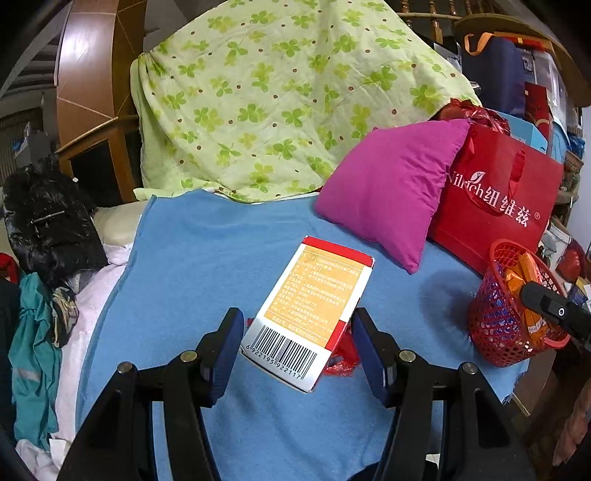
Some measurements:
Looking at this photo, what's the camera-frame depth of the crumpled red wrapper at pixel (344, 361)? about 10.8 inches
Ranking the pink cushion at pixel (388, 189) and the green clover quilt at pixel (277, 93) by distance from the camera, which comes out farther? the green clover quilt
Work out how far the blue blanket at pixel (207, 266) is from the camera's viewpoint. about 19.3 inches
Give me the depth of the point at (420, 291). about 15.7 inches
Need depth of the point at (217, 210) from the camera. about 26.2 inches
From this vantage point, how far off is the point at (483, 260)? about 15.3 inches
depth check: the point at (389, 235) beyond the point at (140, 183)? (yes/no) no
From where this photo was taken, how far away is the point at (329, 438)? about 8.1 inches
